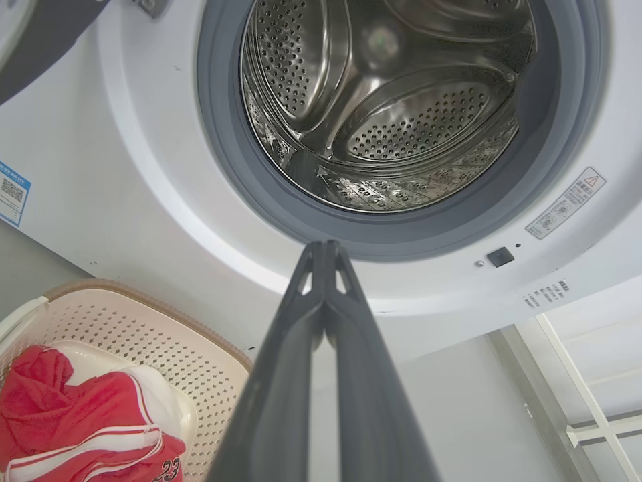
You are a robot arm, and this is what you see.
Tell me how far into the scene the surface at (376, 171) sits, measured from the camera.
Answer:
75.0 cm.
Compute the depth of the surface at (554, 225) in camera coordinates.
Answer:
33.2 cm.
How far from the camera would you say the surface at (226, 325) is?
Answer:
52.2 cm.
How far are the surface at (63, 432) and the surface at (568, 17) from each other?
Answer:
58.7 cm.
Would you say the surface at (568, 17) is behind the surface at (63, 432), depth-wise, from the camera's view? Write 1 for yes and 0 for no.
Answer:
0
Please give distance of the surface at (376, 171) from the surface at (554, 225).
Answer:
45.6 cm.
